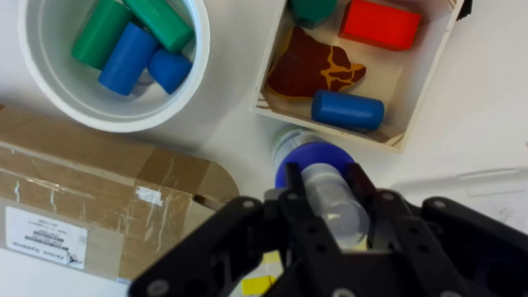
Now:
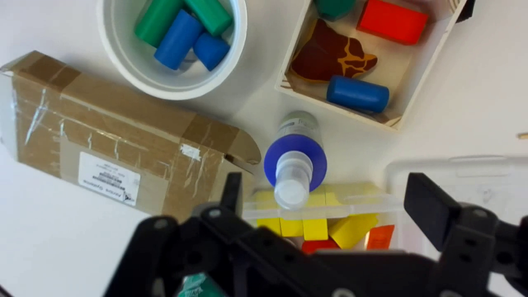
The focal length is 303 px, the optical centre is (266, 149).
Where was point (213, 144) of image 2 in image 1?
[178, 184]
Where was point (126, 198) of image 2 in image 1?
[71, 260]
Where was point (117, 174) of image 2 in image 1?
[57, 231]
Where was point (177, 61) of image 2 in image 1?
[128, 85]
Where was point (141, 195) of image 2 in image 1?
[90, 255]
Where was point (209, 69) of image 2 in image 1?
[169, 92]
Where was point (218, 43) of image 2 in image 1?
[177, 61]
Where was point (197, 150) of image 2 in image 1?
[158, 193]
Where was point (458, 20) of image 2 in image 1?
[458, 18]
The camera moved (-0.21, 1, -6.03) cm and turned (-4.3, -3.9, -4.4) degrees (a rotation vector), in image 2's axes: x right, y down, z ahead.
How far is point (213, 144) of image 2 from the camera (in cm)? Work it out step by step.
In image 1: (178, 184)
Lens distortion: small
Without the rotation = (178, 184) rotated by (4.3, 3.9, 4.4) degrees = (199, 155)
Parallax in x = 199 - 213 = -14 px
Pixels from centre = 199 - 266 = -67 px
Depth = (focal length · move right - pixels from centre · move ahead) / parallax = (303 · (-0.21) - (-67) · (-6.03)) / (-14) = (-63.63 - 404.01) / (-14) = -467.64 / (-14) = 33.4 cm
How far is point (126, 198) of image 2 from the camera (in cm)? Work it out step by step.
In image 1: (71, 260)
Lens distortion: small
Without the rotation = (71, 260) rotated by (4.3, 3.9, 4.4) degrees = (96, 218)
Parallax in x = 96 - 126 = -30 px
Pixels from centre = 96 - 266 = -170 px
Depth = (focal length · move right - pixels from centre · move ahead) / parallax = (303 · (-0.21) - (-170) · (-6.03)) / (-30) = (-63.63 - 1025.1) / (-30) = -1088.73 / (-30) = 36.3 cm
